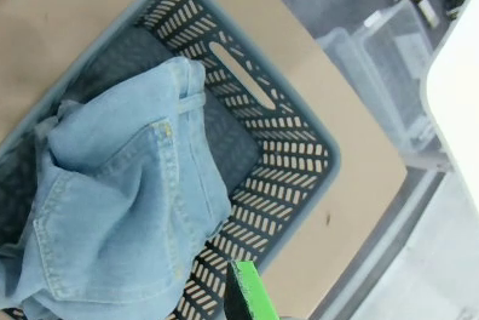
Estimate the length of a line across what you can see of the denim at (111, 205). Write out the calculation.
Real size ≈ 26.0 cm
Edges: (40, 319), (200, 65)
Size in the image = sqrt((200 - 40)^2 + (319 - 65)^2) = 300 px
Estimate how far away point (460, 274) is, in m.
1.327
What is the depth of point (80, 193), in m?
0.308
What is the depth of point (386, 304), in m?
1.515
